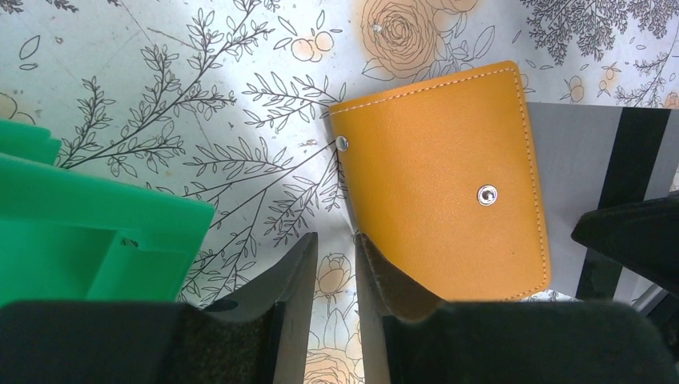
Where's the green plastic bin located at (74, 218) relative to the claw, left or right?
Answer: left
For this image, determine the depth of the green plastic bin located at (74, 218).
Answer: around 6.8 centimeters
